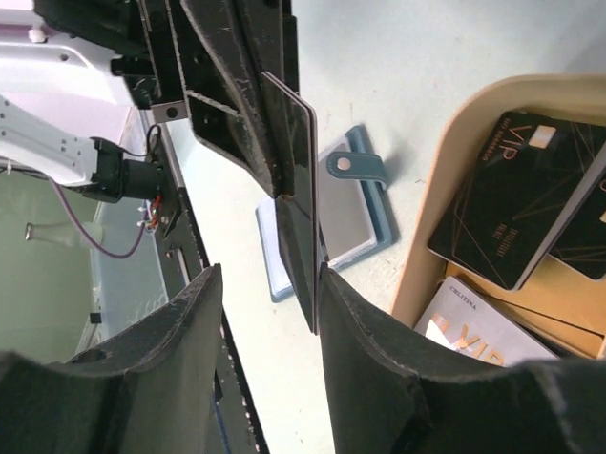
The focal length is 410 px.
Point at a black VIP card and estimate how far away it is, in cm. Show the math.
Pixel: (547, 156)
Edge pixels: (477, 273), (567, 120)
Apparent size = √((567 − 477)² + (273 − 120)²) = 178 px
Physical size ≈ 8.4 cm
Depth = focal length × physical size / apparent size = 410 × 8.4 / 178 = 19.3 cm
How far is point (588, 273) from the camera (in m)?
0.18
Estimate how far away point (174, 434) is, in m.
0.07
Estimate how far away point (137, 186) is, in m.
0.66
